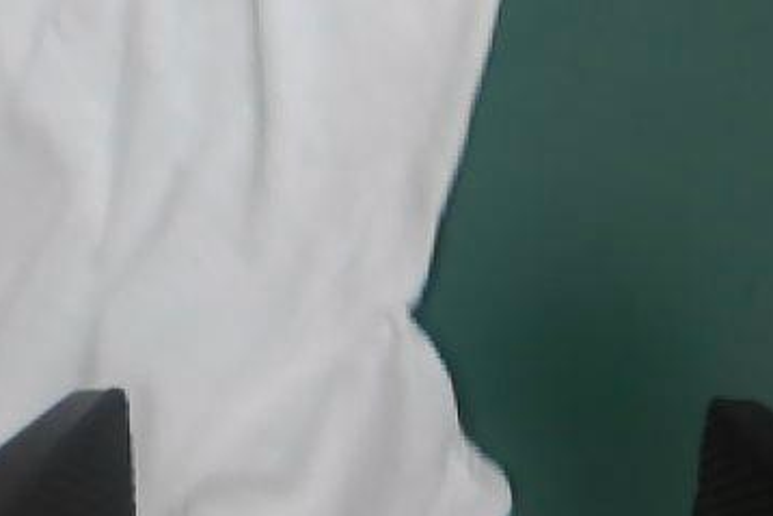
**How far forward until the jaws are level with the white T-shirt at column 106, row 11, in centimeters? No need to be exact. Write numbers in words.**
Twenty-seven centimetres.

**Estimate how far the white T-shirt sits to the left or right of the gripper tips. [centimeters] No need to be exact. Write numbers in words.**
Left eleven centimetres.

